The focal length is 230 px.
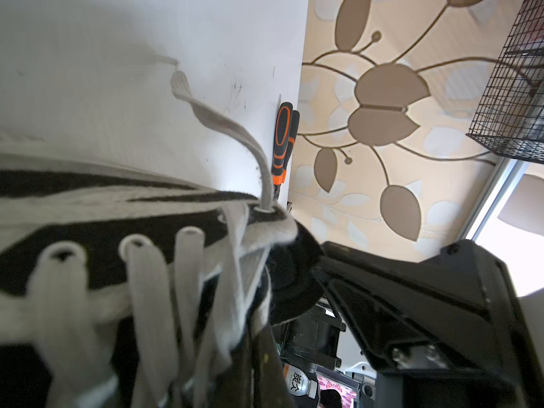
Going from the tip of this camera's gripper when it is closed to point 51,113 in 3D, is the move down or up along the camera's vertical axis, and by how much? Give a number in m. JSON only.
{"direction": "up", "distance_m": 0.081}

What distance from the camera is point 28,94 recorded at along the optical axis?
0.223 ft

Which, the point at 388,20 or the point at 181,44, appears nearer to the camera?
the point at 181,44

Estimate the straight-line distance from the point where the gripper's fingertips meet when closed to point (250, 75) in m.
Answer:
0.22

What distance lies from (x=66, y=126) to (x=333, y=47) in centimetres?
51.1

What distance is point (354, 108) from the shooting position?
1.665ft

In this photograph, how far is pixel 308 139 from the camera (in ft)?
1.85

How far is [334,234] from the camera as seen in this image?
659mm

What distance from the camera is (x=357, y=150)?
0.54 metres

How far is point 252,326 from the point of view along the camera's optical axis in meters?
0.08

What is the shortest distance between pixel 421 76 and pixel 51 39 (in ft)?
1.79

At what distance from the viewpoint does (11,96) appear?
64 mm

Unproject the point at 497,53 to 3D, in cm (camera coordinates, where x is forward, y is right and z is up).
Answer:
(40.9, 37.0, 23.3)

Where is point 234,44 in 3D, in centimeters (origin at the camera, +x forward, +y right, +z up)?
(18.8, -3.2, 12.5)

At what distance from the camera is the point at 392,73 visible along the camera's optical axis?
462 mm

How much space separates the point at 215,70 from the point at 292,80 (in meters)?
0.25

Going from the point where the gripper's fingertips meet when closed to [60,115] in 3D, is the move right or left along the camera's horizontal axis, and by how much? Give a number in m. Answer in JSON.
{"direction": "left", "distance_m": 0.070}

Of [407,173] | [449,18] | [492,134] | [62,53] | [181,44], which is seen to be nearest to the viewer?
[62,53]

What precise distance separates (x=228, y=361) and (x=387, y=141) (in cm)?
54.9

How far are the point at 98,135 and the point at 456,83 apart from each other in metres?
0.56

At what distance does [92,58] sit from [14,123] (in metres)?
0.04

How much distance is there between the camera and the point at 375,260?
141 mm

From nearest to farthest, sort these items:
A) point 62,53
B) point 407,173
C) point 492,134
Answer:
point 62,53 < point 492,134 < point 407,173

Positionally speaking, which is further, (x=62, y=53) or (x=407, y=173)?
(x=407, y=173)

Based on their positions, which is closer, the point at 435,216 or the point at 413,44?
the point at 413,44

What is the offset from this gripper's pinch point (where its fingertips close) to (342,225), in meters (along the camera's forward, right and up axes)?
(0.546, 0.198, -0.005)

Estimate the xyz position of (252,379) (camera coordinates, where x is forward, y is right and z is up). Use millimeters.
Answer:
(67, -6, -48)
